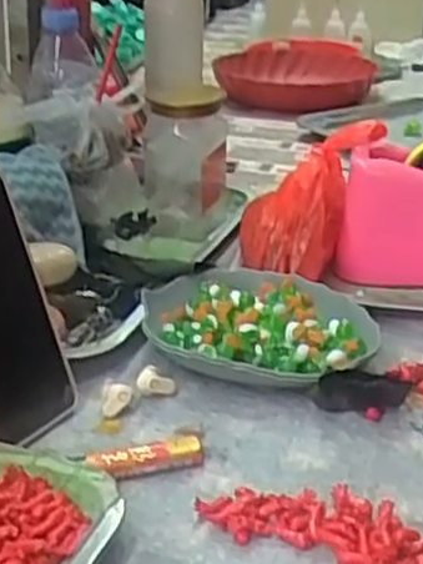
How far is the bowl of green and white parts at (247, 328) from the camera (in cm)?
62.5
